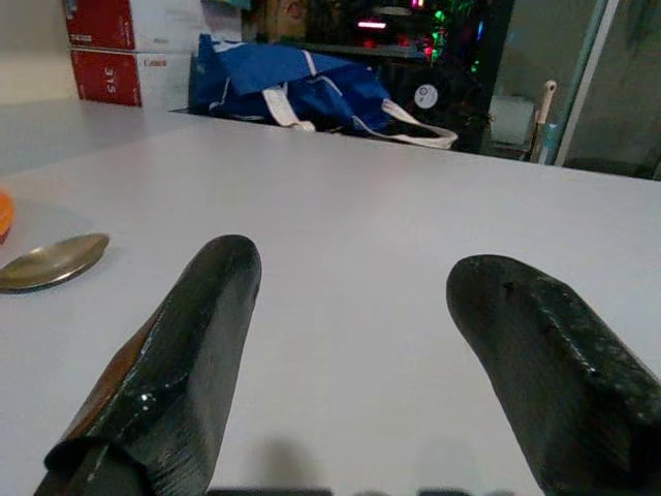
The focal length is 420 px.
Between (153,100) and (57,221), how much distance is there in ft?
1.855

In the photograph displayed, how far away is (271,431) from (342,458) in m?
0.030

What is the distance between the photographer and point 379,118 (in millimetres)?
819

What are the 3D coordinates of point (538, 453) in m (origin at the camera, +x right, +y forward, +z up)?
(0.036, 0.072, -0.036)

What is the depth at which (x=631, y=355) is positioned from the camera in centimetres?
6.3

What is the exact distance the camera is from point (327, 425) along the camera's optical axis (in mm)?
168

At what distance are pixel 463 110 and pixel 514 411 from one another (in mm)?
914

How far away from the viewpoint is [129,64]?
764 millimetres

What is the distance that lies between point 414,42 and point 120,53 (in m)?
0.745

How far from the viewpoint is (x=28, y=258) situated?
24.9 cm

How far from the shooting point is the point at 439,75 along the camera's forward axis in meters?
0.880

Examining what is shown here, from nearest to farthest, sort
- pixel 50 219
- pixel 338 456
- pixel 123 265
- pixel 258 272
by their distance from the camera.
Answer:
pixel 258 272 < pixel 338 456 < pixel 123 265 < pixel 50 219

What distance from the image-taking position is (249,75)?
772 mm

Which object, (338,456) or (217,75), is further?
(217,75)

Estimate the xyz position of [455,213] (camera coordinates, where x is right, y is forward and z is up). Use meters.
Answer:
(0.116, 0.390, 0.027)

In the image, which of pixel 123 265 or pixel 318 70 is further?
pixel 318 70

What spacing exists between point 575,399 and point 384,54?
3.608 feet

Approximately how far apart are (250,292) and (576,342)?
6.6 centimetres

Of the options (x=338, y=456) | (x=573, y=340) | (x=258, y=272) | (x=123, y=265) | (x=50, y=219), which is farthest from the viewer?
(x=50, y=219)

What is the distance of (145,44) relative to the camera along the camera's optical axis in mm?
765

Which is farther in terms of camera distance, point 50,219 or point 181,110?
point 181,110

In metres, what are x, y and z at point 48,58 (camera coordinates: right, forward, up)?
(-0.516, 0.767, 0.337)

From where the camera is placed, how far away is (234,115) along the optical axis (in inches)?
32.23
